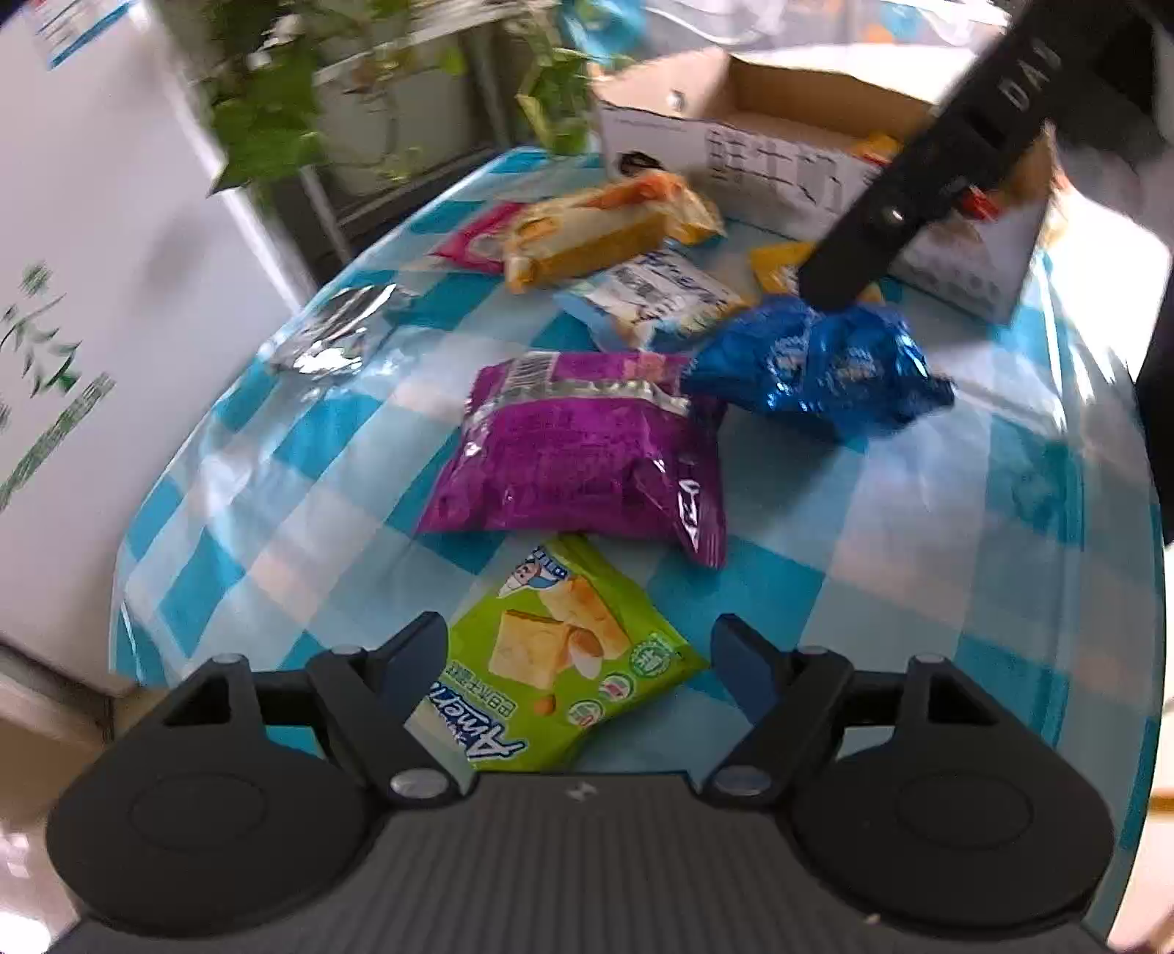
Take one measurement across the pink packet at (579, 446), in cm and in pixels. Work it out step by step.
True span ≈ 9.8 cm
Opposite edges: (461, 432), (718, 464)
Apparent span = √((718 − 461)² + (464 − 432)²) = 259 px
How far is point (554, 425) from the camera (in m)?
0.188
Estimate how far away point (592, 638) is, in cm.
16.3
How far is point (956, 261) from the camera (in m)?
0.215
